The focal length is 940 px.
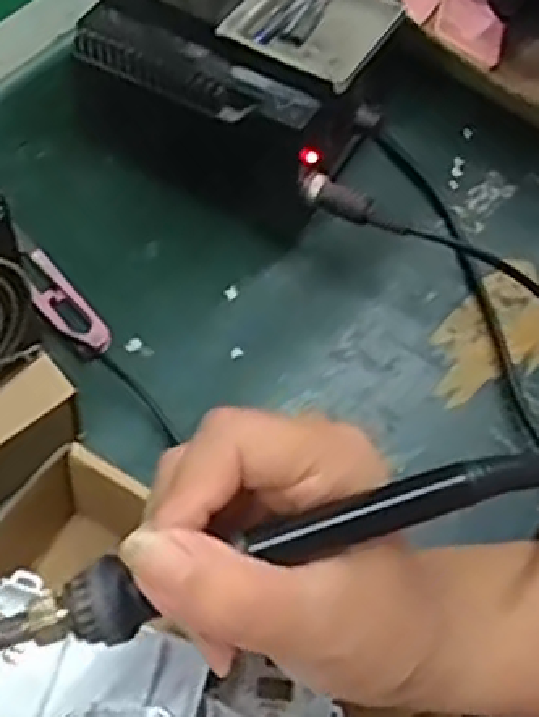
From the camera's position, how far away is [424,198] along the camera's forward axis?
0.537 m

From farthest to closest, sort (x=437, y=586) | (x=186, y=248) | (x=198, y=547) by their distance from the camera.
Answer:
(x=186, y=248), (x=437, y=586), (x=198, y=547)

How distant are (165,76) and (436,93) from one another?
7.15 inches

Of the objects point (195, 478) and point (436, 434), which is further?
point (436, 434)

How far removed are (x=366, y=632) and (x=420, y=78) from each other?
37.2 cm

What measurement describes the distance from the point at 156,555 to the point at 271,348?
0.242m

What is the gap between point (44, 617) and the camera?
26.4cm

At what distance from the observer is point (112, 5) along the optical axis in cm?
47.3

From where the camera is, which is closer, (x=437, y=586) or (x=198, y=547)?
(x=198, y=547)

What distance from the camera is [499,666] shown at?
1.081 ft

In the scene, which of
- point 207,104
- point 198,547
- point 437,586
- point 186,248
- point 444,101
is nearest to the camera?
point 198,547

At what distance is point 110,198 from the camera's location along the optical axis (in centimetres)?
51.6

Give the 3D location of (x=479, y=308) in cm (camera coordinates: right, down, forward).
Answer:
(11.0, -2.7, 50.4)

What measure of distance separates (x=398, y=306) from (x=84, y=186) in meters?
0.185

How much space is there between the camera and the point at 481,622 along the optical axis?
1.061 ft

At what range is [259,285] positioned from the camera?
50.2 cm

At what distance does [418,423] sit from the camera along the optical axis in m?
0.478

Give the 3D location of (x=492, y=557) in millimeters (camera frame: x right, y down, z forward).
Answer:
(77, 68, 343)

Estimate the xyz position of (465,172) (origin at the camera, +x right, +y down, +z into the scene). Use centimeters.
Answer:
(11.4, -10.9, 55.0)

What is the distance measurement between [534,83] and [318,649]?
44.9cm

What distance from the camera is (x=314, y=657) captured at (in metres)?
0.270

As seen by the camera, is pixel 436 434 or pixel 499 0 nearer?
pixel 436 434

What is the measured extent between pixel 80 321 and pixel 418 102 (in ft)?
0.788
